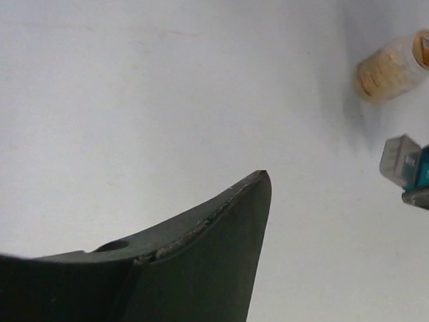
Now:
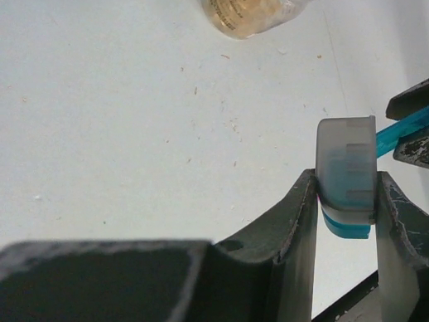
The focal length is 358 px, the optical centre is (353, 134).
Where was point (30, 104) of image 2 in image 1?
[243, 136]
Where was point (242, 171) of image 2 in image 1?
[364, 206]
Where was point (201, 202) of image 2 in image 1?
[332, 224]
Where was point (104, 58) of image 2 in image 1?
[286, 111]
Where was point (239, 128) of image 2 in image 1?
[366, 171]
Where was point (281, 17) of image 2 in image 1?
[406, 87]
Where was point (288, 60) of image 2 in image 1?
[408, 122]
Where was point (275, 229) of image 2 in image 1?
on the gripper
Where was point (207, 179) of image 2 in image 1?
[338, 207]
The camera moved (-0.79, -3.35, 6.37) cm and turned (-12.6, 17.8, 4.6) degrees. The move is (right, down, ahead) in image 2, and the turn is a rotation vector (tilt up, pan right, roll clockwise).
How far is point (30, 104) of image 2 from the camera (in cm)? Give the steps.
Match in image 1: (243, 136)
Lens distortion: too large to triangulate
Estimated depth ~ 19.4 cm
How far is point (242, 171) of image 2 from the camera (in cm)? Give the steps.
Match in image 1: (364, 206)
Lens distortion: small
Without the rotation = (364, 206) rotated by (12.6, -17.8, -4.6) degrees = (253, 130)
Parallax in y = 130 - 171 = -41 px
Pixels from centre = 130 - 134 = -4 px
Depth = (focal length * move down - pixels from centre * move ahead) / parallax = (358 * (-3.35) - (-4) * 6.37) / (-41) = (-1199.3 - (-25.48)) / (-41) = -1173.82 / (-41) = 28.6 cm
